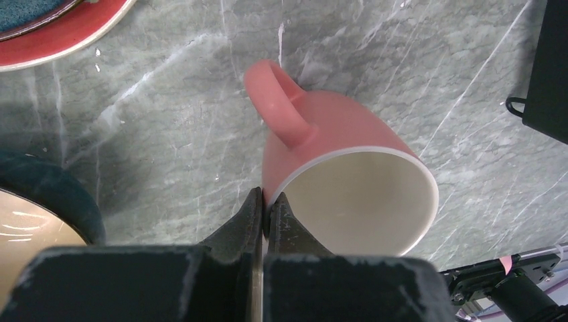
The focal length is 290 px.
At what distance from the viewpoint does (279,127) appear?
0.118 m

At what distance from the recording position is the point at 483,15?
0.695 ft

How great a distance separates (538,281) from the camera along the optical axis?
19.18 inches

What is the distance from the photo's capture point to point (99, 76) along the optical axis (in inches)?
6.74

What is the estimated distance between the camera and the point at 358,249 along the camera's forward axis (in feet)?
0.539

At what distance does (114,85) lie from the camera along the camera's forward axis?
0.176 meters

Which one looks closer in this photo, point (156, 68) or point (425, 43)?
point (156, 68)

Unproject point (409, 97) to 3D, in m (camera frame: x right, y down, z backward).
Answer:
(0.103, -0.053, -0.234)

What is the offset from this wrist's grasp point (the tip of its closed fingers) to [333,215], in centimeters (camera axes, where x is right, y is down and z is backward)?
(3.7, 1.5, -3.0)

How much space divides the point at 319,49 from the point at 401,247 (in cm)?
13.4

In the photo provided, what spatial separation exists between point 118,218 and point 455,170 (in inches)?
12.52

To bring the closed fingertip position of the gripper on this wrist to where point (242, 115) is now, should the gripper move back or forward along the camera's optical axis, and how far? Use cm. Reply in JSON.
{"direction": "forward", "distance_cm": 5.7}

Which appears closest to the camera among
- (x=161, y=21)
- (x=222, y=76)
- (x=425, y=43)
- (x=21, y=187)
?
(x=21, y=187)

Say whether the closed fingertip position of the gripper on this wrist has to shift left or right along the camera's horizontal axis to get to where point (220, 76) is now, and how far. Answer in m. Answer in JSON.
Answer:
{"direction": "left", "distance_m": 0.035}

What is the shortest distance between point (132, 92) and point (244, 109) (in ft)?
0.235

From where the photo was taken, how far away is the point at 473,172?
12.00 inches

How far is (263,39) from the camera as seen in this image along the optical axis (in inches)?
7.21

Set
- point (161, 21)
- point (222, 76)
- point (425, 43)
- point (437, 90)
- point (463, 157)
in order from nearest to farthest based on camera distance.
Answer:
point (161, 21) → point (222, 76) → point (425, 43) → point (437, 90) → point (463, 157)

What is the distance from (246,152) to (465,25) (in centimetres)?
18.9

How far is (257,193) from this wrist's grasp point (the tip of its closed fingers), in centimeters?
1.7

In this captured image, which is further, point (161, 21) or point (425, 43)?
point (425, 43)

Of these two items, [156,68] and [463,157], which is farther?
[463,157]

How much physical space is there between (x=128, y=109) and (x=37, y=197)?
74 millimetres

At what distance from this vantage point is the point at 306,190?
0.177 m

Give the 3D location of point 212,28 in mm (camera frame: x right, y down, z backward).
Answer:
(-42, -80, -173)

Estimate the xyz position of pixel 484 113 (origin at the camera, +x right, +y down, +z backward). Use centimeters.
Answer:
(18.6, -4.6, -26.4)

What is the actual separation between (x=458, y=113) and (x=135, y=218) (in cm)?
29.0
